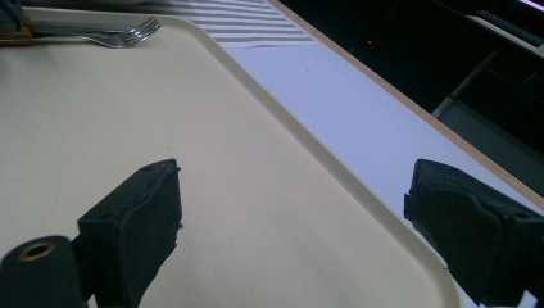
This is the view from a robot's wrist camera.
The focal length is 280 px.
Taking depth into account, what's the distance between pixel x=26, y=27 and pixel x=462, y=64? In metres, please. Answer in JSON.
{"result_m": 1.719}
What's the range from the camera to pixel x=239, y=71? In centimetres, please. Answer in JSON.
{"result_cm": 29.2}
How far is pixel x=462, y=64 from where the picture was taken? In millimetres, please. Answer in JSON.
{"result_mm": 1422}
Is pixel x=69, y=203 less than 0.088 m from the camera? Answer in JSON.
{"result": false}
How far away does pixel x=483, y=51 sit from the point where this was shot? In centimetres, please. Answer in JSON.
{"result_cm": 134.5}
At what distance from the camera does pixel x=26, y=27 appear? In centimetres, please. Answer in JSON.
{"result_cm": 22.1}
